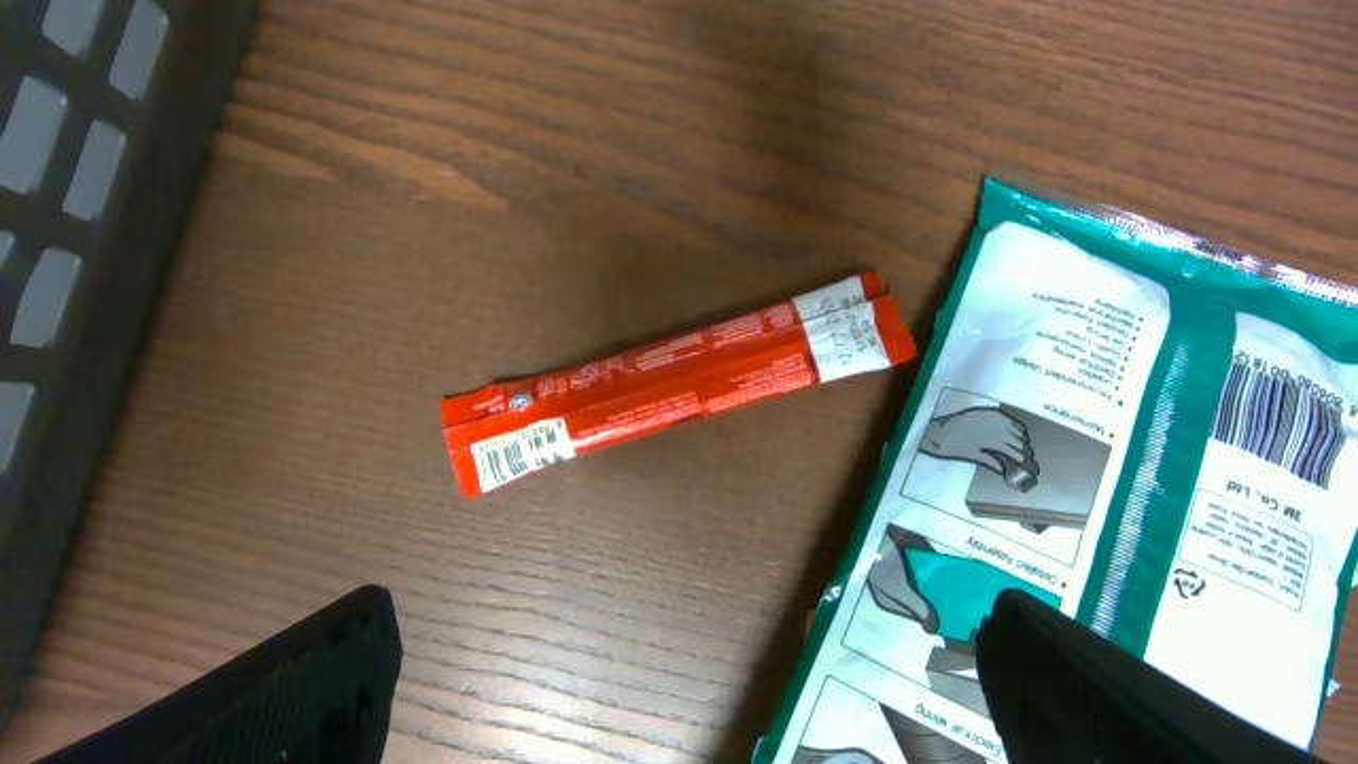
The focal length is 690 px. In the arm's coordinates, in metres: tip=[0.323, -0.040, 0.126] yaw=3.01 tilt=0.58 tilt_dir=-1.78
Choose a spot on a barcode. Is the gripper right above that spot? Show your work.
Barcode: pixel (1280, 417)
Going straight down, the gripper lands at: (659, 532)
Error right in the image ≈ 0.184 m
Error up in the image ≈ 0.037 m
Image right, in the arm's axes = (cos(yaw), sin(yaw)) = (cos(3.01), sin(3.01)) = (-0.991, 0.131)
Image up, in the arm's axes = (-sin(yaw), cos(yaw)) = (-0.131, -0.991)
Move = error right × image right + error up × image up = 0.184 × (-0.991, 0.131) + 0.037 × (-0.131, -0.991) = (-0.187, -0.013) m
New position = tip + move = (0.323, -0.040) + (-0.187, -0.013) = (0.136, -0.053) m
Length of the move = √((-0.187)² + (-0.013)²) = 0.187 m
Lined up (within 0.02 m)? 0.187 ≥ 0.02, so no
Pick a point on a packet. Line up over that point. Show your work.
Packet: pixel (548, 417)
Going straight down, the gripper lands at: (659, 532)
Error right in the image ≈ -0.036 m
Error up in the image ≈ 0.038 m
Image right, in the arm's axes = (cos(yaw), sin(yaw)) = (cos(3.01), sin(3.01)) = (-0.991, 0.131)
Image up, in the arm's axes = (-sin(yaw), cos(yaw)) = (-0.131, -0.991)
Move = error right × image right + error up × image up = -0.036 × (-0.991, 0.131) + 0.038 × (-0.131, -0.991) = (0.031, -0.042) m
New position = tip + move = (0.323, -0.040) + (0.031, -0.042) = (0.354, -0.082) m
Length of the move = √(0.031² + (-0.042)²) = 0.052 m
Already lined up (within 0.02 m)? 0.052 ≥ 0.02, so no
